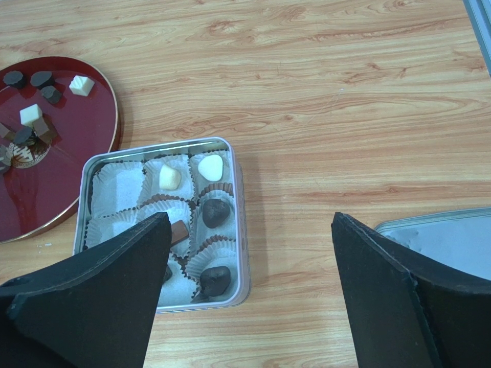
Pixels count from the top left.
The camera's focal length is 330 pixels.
Q1. If the camera image were accidentally flipped horizontally once, which side of the gripper would the brown bar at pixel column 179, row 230 be on, left or right?
A1. right

Q2. Would a small move of the gripper to the camera's right take it farther from the brown bar?
A2. yes

Q3. If this photo were mirrored left to right, would the red plate at pixel column 27, row 205 end up on the left half?
A3. no

